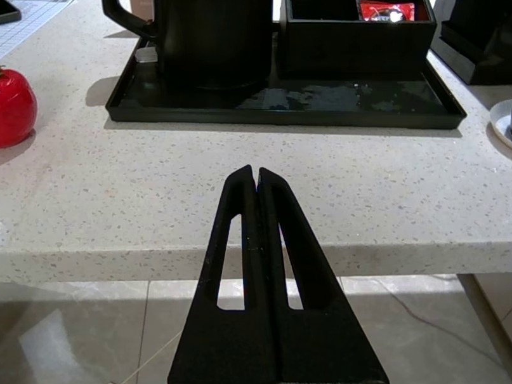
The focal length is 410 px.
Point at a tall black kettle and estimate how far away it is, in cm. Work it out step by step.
Pixel: (209, 32)
Endpoints: (128, 29), (271, 29)
Size in pixels = 271 - 128 = 143 px
Physical size ≈ 16.0 cm
Depth = focal length × physical size / size in pixels = 410 × 16.0 / 143 = 45.9 cm
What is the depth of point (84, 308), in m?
1.318
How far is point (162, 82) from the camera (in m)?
0.483
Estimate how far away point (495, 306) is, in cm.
121.5
